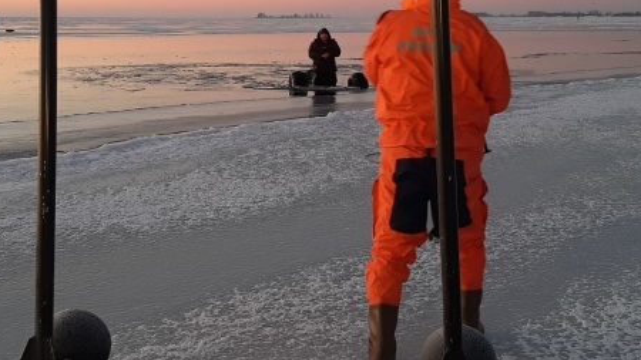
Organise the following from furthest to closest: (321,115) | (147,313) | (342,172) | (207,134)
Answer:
(321,115), (207,134), (342,172), (147,313)

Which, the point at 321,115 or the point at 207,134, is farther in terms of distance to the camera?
the point at 321,115

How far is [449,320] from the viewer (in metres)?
1.55

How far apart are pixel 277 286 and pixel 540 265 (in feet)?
4.91

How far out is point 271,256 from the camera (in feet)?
14.4

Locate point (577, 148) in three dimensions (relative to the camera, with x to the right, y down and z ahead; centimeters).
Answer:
(262, -33, 802)

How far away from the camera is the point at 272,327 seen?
3.39m

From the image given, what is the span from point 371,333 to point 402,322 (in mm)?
550

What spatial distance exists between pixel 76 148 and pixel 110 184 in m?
2.30

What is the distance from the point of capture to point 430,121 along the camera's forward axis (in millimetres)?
2893

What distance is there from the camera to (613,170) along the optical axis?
6.93 metres

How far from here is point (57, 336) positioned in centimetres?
196

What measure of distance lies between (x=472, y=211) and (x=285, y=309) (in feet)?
3.44

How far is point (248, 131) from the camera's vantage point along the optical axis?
8982 mm

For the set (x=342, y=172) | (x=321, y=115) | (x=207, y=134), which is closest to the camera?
(x=342, y=172)

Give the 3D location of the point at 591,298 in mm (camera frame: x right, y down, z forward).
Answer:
(1307, 567, 3829)

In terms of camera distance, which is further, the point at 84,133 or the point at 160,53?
the point at 160,53

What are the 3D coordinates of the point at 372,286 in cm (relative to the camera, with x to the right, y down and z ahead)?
(20, 41, 300)

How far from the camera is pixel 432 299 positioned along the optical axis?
12.6 ft

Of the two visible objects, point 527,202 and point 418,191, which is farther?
point 527,202

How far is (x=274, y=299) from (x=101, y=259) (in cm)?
121

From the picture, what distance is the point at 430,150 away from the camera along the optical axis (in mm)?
2932

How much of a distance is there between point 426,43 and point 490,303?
1.47 meters
